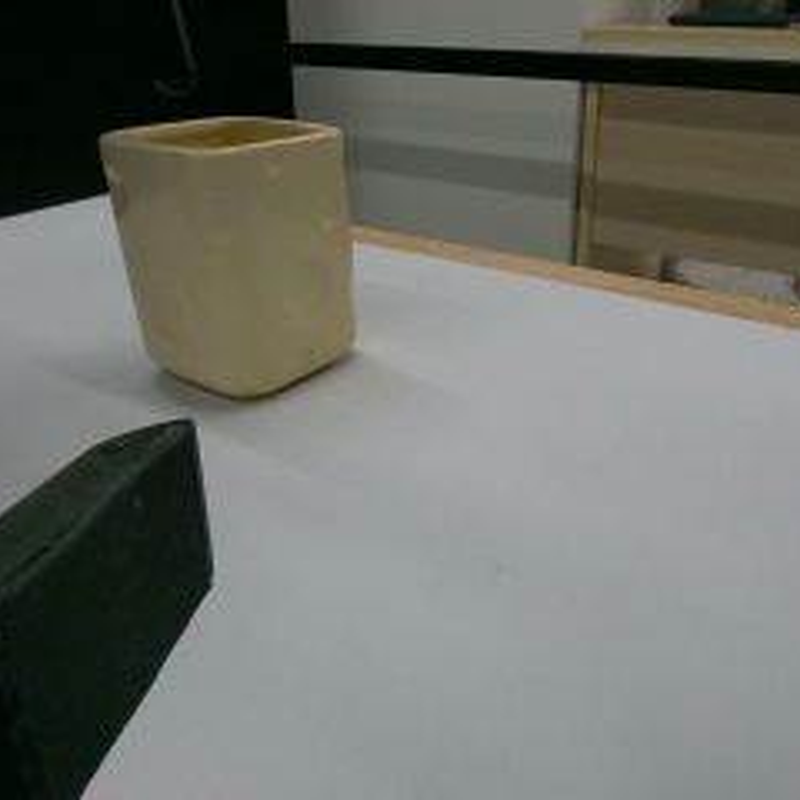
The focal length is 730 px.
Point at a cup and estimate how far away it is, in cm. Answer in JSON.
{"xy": [231, 205], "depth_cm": 27.8}
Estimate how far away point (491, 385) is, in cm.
34.2
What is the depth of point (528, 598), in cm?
21.9
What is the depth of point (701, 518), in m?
0.253
